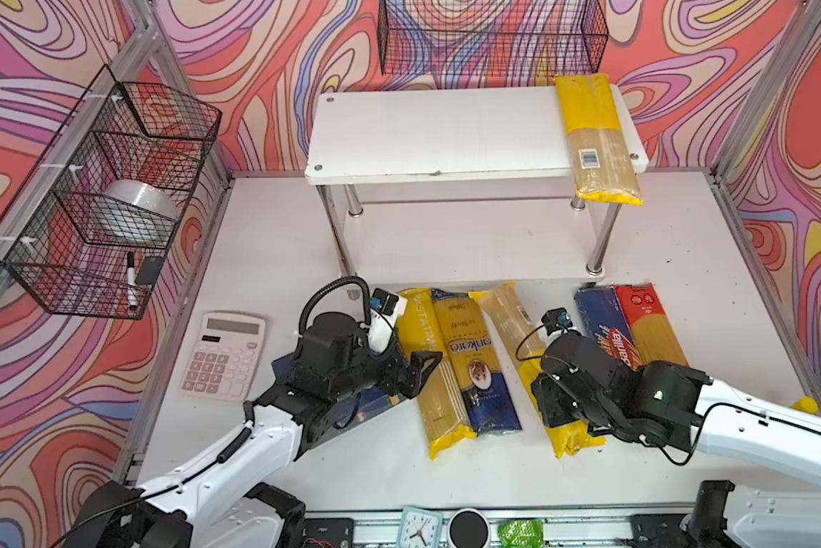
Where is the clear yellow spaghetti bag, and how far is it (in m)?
(602, 163), 0.727 m
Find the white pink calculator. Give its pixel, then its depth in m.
(223, 365), 0.904 m
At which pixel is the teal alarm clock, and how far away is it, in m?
(419, 531), 0.742 m
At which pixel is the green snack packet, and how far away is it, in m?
(523, 539), 0.744 m
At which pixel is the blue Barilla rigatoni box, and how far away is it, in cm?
(376, 397), 82.1 cm
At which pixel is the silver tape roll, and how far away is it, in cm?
(137, 192), 75.4 cm
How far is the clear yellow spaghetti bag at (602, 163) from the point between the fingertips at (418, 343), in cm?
40.3
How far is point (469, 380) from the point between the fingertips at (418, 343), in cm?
11.5
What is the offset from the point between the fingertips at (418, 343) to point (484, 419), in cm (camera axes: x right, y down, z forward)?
10.7, 12.2, -0.1
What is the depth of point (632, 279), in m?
1.051
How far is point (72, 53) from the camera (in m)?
0.779
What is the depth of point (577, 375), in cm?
58.6
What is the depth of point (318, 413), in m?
0.634
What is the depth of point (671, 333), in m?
0.958
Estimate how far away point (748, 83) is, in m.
1.114
